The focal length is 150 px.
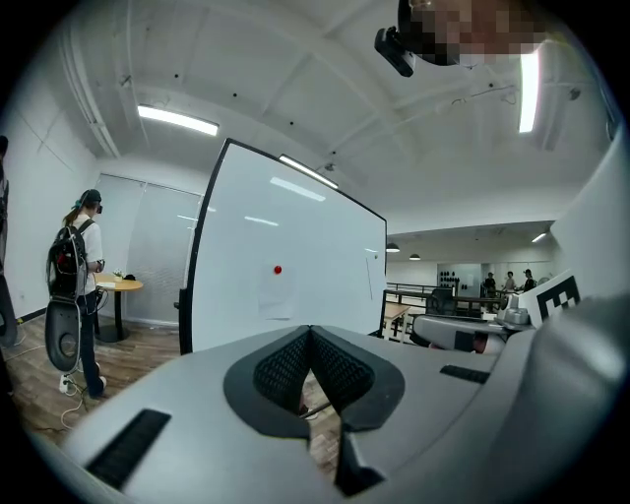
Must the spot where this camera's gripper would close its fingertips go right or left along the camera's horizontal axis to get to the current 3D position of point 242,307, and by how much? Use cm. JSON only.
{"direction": "left", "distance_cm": 24.8}

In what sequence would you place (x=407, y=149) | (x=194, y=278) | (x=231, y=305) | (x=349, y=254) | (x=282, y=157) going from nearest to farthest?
(x=194, y=278) → (x=231, y=305) → (x=349, y=254) → (x=282, y=157) → (x=407, y=149)

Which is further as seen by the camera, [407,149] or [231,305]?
[407,149]

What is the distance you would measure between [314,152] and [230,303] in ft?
10.580

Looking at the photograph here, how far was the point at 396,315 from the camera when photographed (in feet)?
5.728

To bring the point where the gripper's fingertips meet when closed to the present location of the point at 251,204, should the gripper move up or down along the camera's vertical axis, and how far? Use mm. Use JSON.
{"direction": "up", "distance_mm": 221}

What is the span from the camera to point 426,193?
8.872 ft

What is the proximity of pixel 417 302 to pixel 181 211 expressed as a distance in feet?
17.056

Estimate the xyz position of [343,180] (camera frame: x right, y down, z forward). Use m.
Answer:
(0.722, -1.810, 3.522)

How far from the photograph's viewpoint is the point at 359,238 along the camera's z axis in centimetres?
85.8

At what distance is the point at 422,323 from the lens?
0.447 ft

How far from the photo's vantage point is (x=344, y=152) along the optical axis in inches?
105.22

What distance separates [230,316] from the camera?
16.73 inches

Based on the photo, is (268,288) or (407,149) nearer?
(268,288)

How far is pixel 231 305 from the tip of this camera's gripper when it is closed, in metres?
0.441

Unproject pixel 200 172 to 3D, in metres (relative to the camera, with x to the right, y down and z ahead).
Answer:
(-2.394, -1.660, 2.441)

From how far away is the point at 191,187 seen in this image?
232.8 centimetres

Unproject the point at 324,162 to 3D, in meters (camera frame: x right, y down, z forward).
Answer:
(0.218, -1.992, 3.027)

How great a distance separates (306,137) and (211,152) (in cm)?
206.5

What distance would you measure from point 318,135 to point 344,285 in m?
2.820

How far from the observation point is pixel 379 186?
350.7cm

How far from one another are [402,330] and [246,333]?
10.316ft

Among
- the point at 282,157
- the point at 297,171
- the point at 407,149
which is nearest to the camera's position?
the point at 297,171

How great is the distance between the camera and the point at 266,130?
85.95 inches

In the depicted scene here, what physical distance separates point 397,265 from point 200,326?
622.0cm

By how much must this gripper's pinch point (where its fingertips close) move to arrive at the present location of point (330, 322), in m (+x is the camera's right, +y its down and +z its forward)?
(0.068, 0.292, 0.572)
